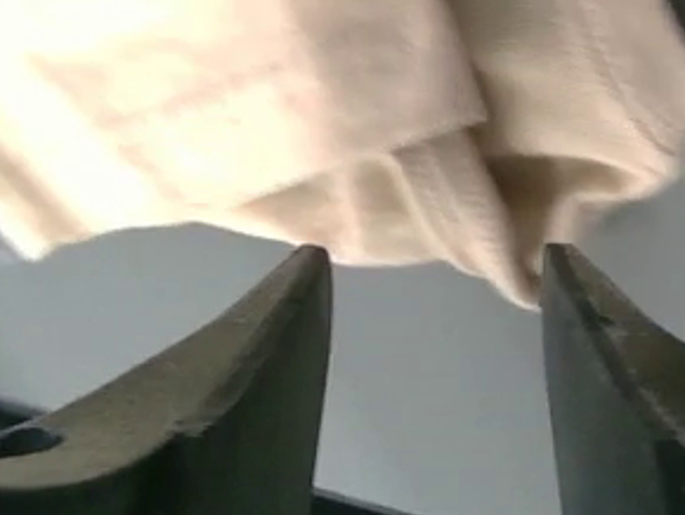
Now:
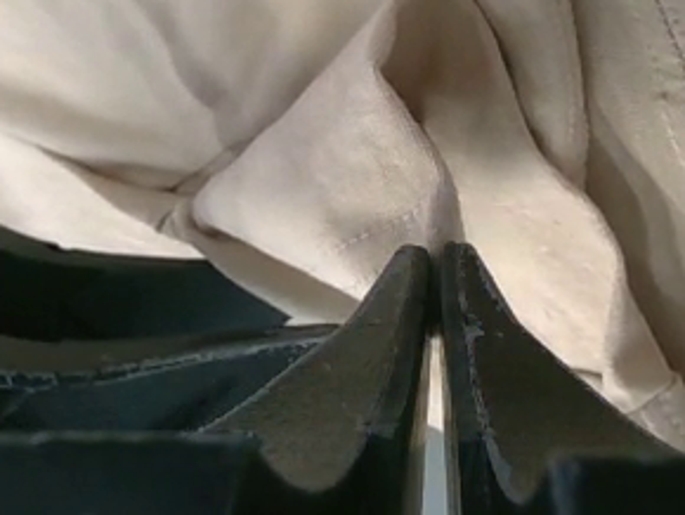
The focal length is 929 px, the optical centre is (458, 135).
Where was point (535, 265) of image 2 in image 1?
out of view
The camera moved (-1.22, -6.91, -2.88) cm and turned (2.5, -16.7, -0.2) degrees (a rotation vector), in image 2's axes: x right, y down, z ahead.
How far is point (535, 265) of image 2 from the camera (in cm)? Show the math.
Same point in image 1: out of view, so can't triangulate
Estimated depth ≈ 21.2 cm
